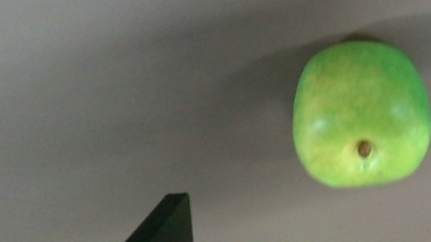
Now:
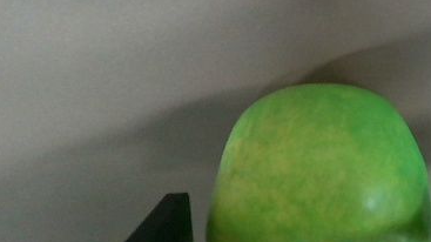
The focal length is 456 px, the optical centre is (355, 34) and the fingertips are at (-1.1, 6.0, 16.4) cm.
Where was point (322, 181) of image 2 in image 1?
[368, 96]
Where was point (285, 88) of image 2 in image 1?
[338, 43]
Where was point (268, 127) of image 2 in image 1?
[332, 66]
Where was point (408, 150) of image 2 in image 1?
[416, 81]
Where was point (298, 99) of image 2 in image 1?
[348, 50]
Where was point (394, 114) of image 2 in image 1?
[407, 60]
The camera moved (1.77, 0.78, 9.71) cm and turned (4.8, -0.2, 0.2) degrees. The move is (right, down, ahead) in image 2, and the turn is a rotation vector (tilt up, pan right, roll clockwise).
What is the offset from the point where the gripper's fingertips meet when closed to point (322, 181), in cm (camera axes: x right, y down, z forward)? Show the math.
In image 1: (368, 96)
Lens distortion: small
Without the rotation = (368, 96) rotated by (-4.8, 0.2, -0.2) degrees = (370, 135)
Disparity in x = 370 - 322 = 48 px
Pixels from centre = 370 - 355 = 15 px
Depth = (focal length · move right - pixels from centre · move ahead) / disparity = (456 · 1.77 - 15 · 9.71) / 48 = (807.12 - 145.65) / 48 = 661.47 / 48 = 13.8 cm
Right of the camera = (x - centre x) · depth / focal length = (322 - 355) · 13.8 / 456 = -1.0 cm
Down from the camera = (y - centre y) · depth / focal length = (181 - 34) · 13.8 / 456 = 4.4 cm
Offset = (right, down, depth) - fingertips = (-1.0, 4.4, 13.8) - (-1.1, 6.0, 16.4) = (0.1, -1.6, -2.6) cm
Is that point where the fingertips would close? no
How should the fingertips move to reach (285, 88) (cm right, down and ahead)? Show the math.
In image 1: (338, 43)
Lens distortion: small
Without the rotation = (338, 43) rotated by (-4.8, 0.2, -0.2) degrees = (340, 81)
Disparity in x = 340 - 285 = 55 px
Pixels from centre = 340 - 355 = -15 px
Depth = (focal length · move right - pixels from centre · move ahead) / disparity = (456 · 1.77 - (-15) · 9.71) / 55 = (807.12 - (-145.65)) / 55 = 952.77 / 55 = 17.3 cm
Right of the camera = (x - centre x) · depth / focal length = (285 - 355) · 17.3 / 456 = -2.7 cm
Down from the camera = (y - centre y) · depth / focal length = (88 - 34) · 17.3 / 456 = 2.0 cm
Offset = (right, down, depth) - fingertips = (-2.7, 2.0, 17.3) - (-1.1, 6.0, 16.4) = (-1.6, -4.0, 0.9) cm
Is that point where the fingertips would close? no
